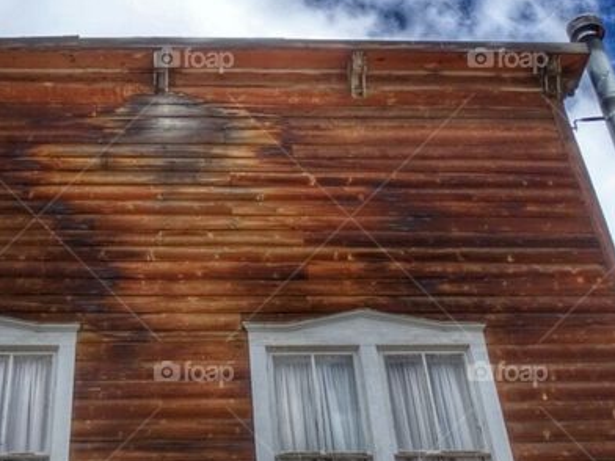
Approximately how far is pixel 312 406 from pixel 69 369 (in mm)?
2112

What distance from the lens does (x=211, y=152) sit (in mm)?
11297

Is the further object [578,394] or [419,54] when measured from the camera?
[419,54]

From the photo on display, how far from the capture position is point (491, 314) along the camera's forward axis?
10324 millimetres

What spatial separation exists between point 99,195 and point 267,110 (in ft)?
7.09

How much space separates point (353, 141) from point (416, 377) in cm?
287

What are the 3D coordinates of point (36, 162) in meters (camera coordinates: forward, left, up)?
(10.96, 2.79, 0.70)

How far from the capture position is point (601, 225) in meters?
11.3

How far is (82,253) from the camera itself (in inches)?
403

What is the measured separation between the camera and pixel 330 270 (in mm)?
10459

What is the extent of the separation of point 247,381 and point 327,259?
1.62 m

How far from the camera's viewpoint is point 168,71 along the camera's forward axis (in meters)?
11.8

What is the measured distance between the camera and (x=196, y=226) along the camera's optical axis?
34.8 feet

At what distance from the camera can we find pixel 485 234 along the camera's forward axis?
36.0ft

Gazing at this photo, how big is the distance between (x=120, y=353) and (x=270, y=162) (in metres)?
2.82

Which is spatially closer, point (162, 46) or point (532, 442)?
point (532, 442)

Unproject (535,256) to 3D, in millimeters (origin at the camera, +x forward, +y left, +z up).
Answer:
(10845, -2159, -233)

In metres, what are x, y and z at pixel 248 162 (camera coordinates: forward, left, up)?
(11.25, 0.61, 0.71)

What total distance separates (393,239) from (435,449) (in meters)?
2.26

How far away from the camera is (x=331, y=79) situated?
474 inches

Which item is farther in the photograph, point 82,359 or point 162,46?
point 162,46
